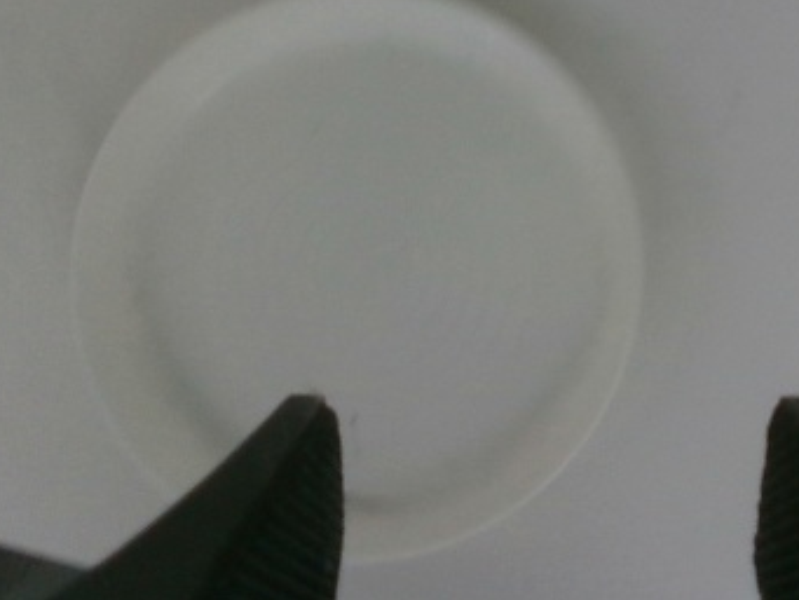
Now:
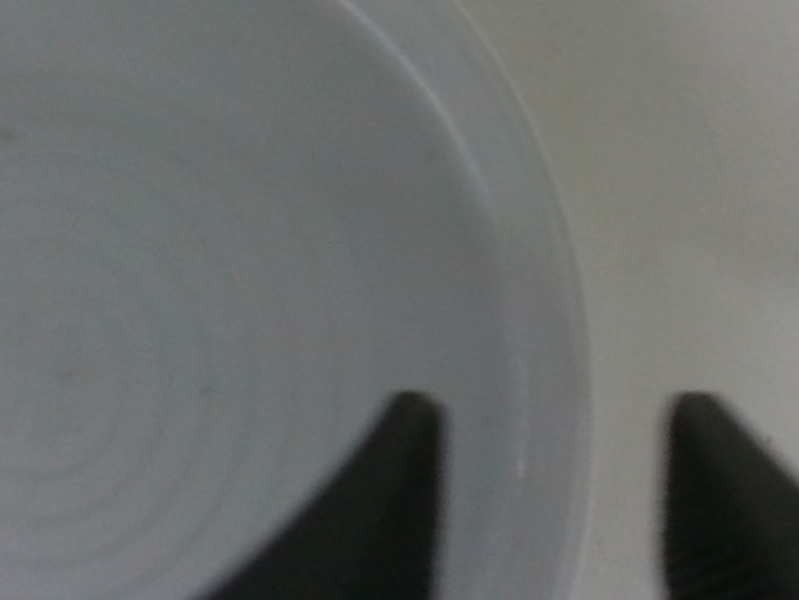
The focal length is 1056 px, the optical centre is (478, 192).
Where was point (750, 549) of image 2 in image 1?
on the gripper
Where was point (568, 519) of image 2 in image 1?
[264, 33]
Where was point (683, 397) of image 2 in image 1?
on the gripper
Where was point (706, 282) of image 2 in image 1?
out of view
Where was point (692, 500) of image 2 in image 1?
on the gripper
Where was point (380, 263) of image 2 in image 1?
out of view
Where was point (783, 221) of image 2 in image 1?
out of view
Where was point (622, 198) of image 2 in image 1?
out of view
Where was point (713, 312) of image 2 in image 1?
out of view
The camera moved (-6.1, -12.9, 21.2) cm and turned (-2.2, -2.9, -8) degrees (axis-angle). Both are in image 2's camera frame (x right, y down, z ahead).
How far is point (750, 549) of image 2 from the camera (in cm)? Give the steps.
Match in image 1: it moves with the camera, so can't triangulate
Depth by eye ≈ 8.3 cm
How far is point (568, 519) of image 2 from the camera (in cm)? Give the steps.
Match in image 1: (264, 33)
Lens distortion: small
Without the rotation = (264, 33) rotated by (2.2, 2.9, 8) degrees = (345, -32)
Shift in y = -32 − 519 = -551 px
Pixels from centre = -32 − 192 = -224 px
Depth = (focal length × move down − pixels from centre × move ahead) / shift = (1056 × (-12.9) − (-224) × 21.2) / (-551) = (-13622.4 − (-4748.8)) / (-551) = -8873.6 / (-551) = 16.1 cm
